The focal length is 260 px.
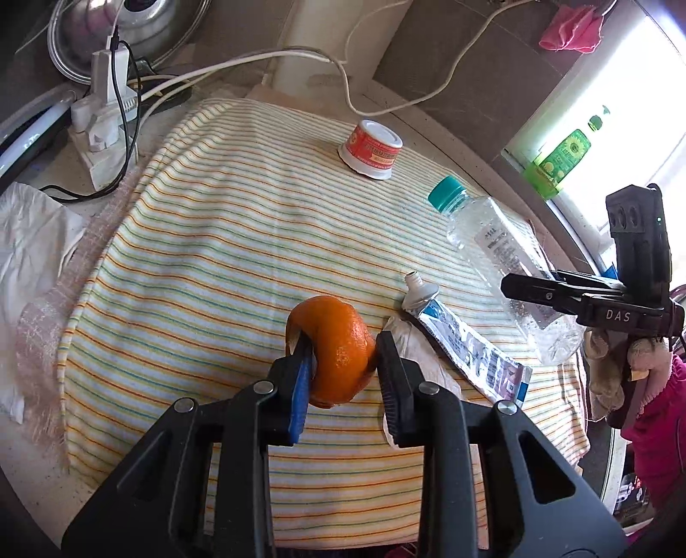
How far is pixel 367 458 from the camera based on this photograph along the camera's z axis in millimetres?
135

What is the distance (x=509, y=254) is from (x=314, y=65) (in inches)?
15.55

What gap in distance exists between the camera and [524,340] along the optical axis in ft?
0.799

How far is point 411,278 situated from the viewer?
19.6 centimetres

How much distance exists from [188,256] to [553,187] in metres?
0.628

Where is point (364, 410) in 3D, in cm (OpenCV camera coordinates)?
(1.4, 8.7, 15.2)

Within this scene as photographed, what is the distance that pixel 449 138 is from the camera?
468 mm

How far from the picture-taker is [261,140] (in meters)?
0.243

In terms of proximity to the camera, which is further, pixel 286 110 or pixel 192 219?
pixel 286 110

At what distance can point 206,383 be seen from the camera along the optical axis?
0.399 ft

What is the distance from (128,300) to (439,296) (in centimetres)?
24.5

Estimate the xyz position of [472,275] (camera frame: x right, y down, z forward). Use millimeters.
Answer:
(145, 2, 269)

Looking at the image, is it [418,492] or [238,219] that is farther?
[238,219]

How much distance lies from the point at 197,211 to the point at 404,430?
0.635 feet

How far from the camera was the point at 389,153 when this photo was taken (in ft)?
0.870

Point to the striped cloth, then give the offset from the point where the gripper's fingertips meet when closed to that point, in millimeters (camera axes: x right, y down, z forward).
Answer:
(214, 257), offset (-86, -46, 32)

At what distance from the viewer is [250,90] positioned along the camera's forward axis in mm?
294

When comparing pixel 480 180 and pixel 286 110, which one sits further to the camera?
pixel 480 180
